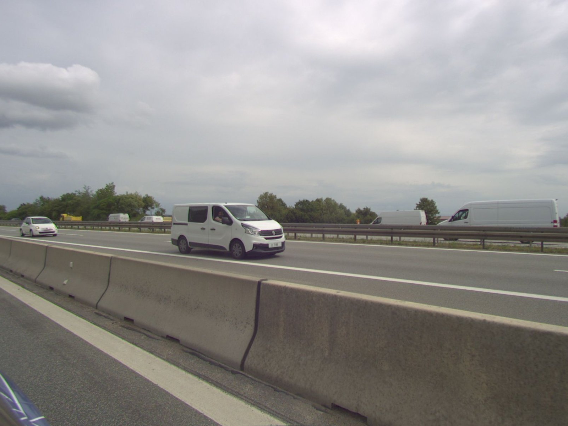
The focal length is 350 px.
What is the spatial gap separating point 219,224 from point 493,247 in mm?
11334

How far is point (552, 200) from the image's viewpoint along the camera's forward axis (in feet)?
65.5

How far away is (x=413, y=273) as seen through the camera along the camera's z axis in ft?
28.9

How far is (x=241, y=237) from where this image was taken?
1340 cm

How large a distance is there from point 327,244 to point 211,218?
6.11 metres

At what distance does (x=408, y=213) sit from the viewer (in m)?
37.4

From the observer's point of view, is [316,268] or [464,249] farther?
[464,249]

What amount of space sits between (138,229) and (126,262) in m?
21.7

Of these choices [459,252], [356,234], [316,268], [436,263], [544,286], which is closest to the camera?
[544,286]

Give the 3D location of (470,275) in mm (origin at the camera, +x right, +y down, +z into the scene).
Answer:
(4500, 1459, 8484)

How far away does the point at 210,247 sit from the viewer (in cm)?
1272

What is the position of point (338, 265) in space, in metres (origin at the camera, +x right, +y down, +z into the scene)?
(1.60, 1.50, 10.36)

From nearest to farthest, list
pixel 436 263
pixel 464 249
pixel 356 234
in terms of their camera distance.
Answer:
pixel 436 263 < pixel 464 249 < pixel 356 234

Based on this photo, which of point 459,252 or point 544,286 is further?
point 459,252

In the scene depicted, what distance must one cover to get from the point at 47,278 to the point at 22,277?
192 centimetres

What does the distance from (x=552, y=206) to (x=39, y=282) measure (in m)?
24.0

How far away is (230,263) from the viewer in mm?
11179

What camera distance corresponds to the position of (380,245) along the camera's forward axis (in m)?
16.9

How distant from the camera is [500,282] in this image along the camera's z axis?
7620 mm

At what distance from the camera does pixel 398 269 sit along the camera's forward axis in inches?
371

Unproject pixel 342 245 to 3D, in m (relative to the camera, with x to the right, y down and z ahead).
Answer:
(2.90, 1.54, 17.50)

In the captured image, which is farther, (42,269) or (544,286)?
(42,269)

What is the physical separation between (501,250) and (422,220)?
2301 centimetres
